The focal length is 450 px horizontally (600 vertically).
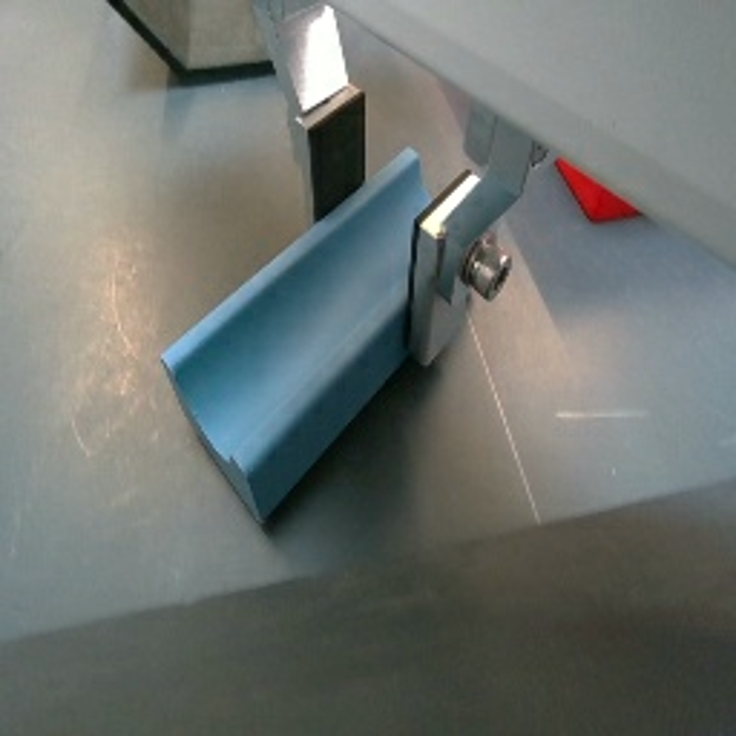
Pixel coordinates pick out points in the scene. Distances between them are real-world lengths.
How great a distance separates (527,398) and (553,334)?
24 mm

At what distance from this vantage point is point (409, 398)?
0.466 feet

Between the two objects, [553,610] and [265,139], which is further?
[265,139]

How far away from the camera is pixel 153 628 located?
9.8 cm

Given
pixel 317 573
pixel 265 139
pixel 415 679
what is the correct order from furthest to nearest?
pixel 265 139, pixel 317 573, pixel 415 679

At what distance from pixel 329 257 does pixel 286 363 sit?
29mm

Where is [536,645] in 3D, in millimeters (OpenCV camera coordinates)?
(30, 35, 76)

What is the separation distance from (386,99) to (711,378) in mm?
166

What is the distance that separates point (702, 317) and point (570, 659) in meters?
0.131

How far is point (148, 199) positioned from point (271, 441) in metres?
0.127

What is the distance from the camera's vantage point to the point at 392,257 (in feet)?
0.454

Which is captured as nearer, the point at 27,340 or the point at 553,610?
the point at 553,610

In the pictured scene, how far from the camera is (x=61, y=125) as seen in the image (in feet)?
0.709

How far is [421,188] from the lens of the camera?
0.518 feet

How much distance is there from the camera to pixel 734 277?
0.546 feet

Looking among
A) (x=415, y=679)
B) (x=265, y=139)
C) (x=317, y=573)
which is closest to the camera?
(x=415, y=679)

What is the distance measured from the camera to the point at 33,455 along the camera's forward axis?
0.132 meters

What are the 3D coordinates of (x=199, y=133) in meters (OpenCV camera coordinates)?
(-0.076, -0.083, 0.211)

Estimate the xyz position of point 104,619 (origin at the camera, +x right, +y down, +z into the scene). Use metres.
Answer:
(-0.062, 0.046, 0.108)

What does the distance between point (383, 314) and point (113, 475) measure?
85mm

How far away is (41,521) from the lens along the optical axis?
0.123 metres

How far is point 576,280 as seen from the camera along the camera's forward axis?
0.166 meters

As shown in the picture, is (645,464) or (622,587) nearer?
(622,587)
